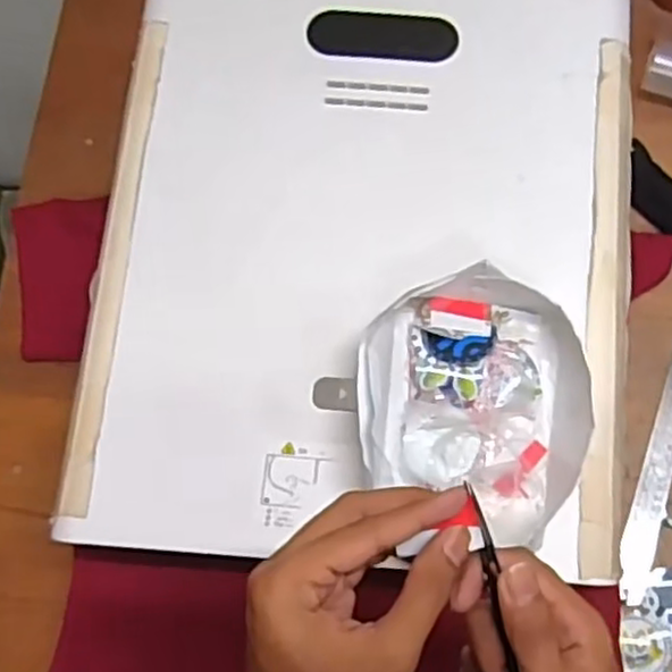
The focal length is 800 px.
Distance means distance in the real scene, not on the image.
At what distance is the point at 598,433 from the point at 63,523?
1.282ft

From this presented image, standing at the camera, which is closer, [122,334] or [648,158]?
[122,334]

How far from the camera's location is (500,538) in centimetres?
53.9

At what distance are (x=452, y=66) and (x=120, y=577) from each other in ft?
1.62

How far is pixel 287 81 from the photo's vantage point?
2.189ft

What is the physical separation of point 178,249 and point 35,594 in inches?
14.05

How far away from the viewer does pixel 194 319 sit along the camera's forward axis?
62.1cm

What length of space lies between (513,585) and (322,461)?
0.24 meters

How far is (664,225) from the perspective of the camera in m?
0.77

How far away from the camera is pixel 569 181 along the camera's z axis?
0.62 metres

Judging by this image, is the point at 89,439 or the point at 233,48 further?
the point at 233,48

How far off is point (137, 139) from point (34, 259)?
221mm

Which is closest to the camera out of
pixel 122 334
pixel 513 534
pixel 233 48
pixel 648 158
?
pixel 513 534

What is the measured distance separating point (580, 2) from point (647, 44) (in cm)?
22.6

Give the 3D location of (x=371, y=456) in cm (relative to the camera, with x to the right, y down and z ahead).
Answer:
(2.4, 7.9, 51.5)

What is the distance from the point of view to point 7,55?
221.7 cm

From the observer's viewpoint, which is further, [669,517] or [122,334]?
[669,517]

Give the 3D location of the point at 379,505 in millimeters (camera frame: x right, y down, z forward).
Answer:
(20, 78, 359)

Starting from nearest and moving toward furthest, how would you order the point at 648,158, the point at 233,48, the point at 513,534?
the point at 513,534 → the point at 233,48 → the point at 648,158

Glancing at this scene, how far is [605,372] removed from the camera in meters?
0.57

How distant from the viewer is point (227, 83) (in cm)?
66.9

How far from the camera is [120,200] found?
647 millimetres

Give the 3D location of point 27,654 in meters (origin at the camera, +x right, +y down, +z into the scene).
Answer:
(-0.279, 0.290, 0.728)
